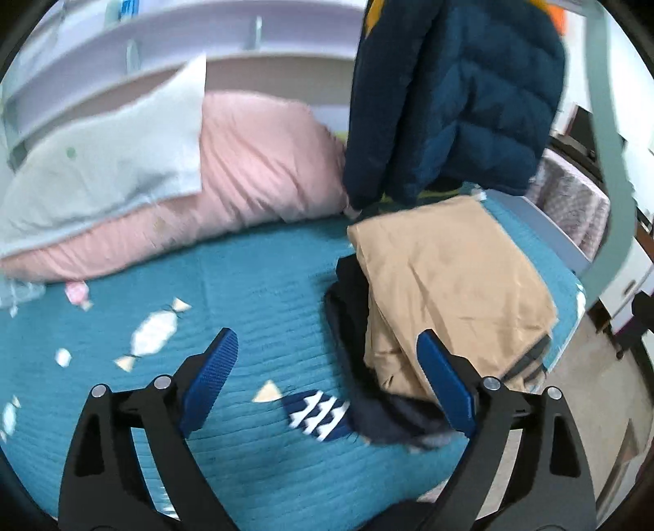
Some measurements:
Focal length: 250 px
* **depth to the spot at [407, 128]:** 32.4 centimeters
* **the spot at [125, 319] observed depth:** 34.5 centimeters
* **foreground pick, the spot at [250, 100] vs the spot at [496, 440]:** The spot at [496, 440]
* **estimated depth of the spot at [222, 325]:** 37.0 centimeters
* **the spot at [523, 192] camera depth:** 50.8 centimeters
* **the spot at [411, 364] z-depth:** 23.8 centimeters
